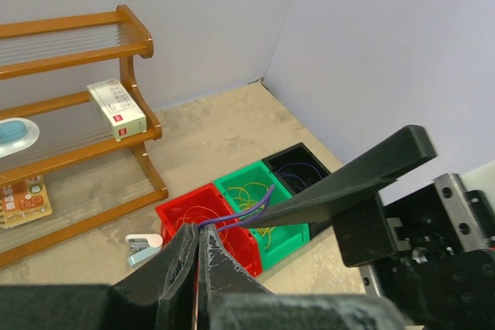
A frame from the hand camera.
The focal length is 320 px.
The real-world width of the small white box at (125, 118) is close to 6 cm.
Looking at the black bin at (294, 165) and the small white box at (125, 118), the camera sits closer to the small white box.
